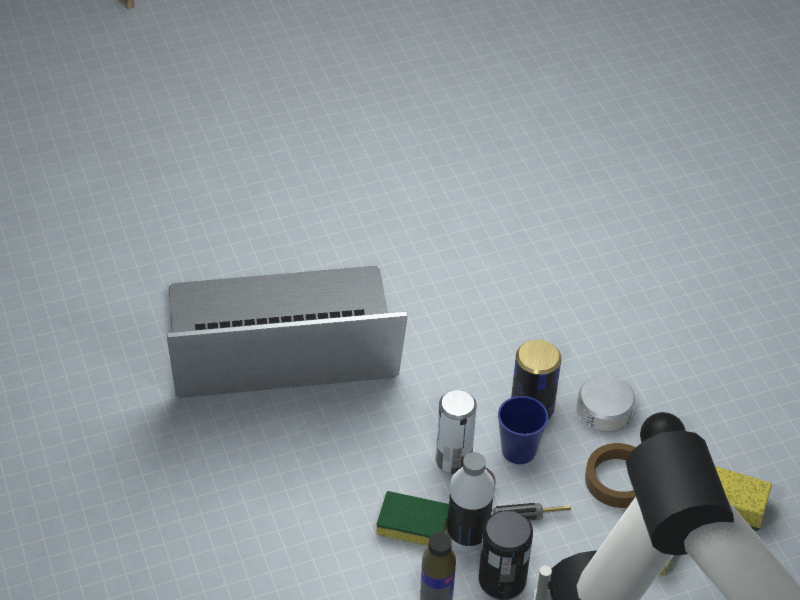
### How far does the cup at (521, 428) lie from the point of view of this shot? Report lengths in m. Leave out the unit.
2.46

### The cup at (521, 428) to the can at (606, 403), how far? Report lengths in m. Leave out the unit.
0.13

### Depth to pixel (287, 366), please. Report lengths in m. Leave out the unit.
2.46

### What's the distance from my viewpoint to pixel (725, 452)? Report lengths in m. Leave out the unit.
2.47

